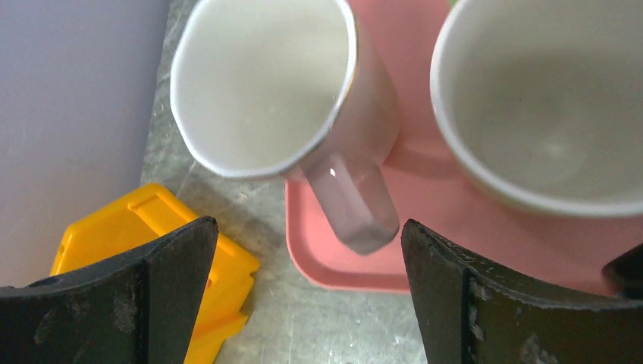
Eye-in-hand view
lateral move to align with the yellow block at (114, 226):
146 mm left
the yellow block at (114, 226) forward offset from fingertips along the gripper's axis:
44 mm
